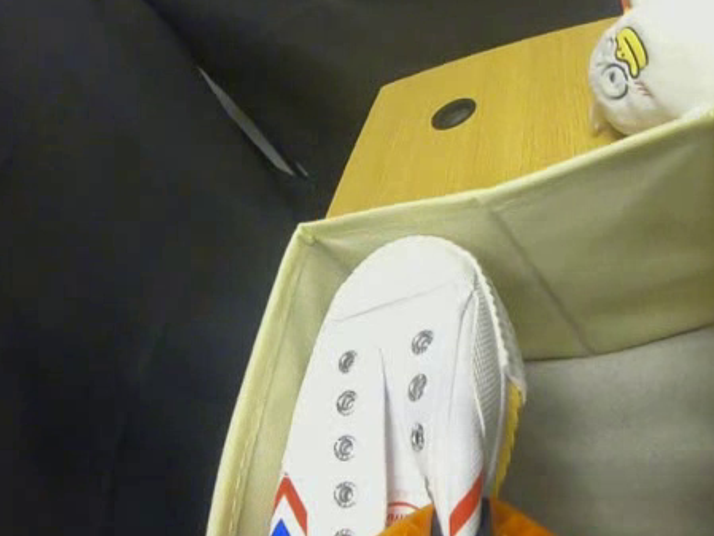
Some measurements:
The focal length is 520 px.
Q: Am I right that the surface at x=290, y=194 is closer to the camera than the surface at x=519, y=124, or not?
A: Nope.
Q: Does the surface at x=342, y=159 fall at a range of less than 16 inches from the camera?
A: Nope.
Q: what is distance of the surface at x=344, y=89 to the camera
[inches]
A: 31.9
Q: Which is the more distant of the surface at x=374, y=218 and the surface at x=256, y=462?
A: surface at x=374, y=218
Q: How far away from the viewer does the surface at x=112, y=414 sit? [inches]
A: 26.7
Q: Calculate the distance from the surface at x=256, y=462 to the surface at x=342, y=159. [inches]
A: 32.5
